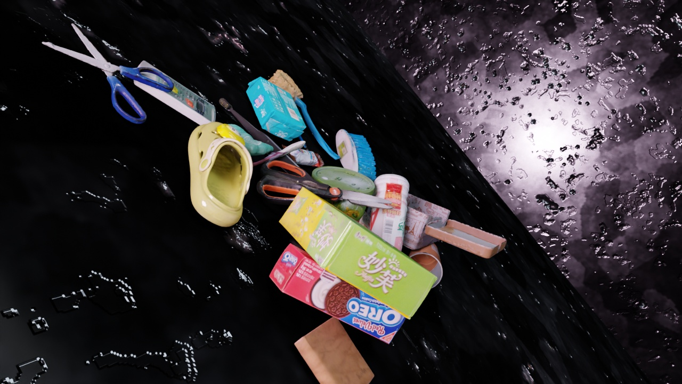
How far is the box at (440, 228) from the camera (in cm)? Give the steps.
Edge pixels: (407, 206), (505, 246)
Actual size across the view: about 21.7 cm
Apparent size = sqrt((505 - 407)^2 + (246 - 206)^2) = 106 px
Focal length: about 490 px
Distance from the camera = focal length * actual size / apparent size = 490 * 21.7 / 106 = 100.3 cm
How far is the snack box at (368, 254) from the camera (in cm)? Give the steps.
Edge pixels: (286, 209), (423, 300)
Actual size across the view: about 23.4 cm
Apparent size = sqrt((423 - 286)^2 + (300 - 209)^2) = 164 px
Distance from the camera = focal length * actual size / apparent size = 490 * 23.4 / 164 = 69.9 cm
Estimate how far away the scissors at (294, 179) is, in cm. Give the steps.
Edge pixels: (267, 162), (390, 208)
Actual size across the view: about 21.9 cm
Apparent size = sqrt((390 - 267)^2 + (208 - 162)^2) = 131 px
Distance from the camera = focal length * actual size / apparent size = 490 * 21.9 / 131 = 81.9 cm
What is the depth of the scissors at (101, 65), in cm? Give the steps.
Edge pixels: (48, 42), (138, 124)
Actual size across the view: about 16.6 cm
Apparent size = sqrt((138 - 48)^2 + (124 - 42)^2) = 122 px
Distance from the camera = focal length * actual size / apparent size = 490 * 16.6 / 122 = 66.7 cm
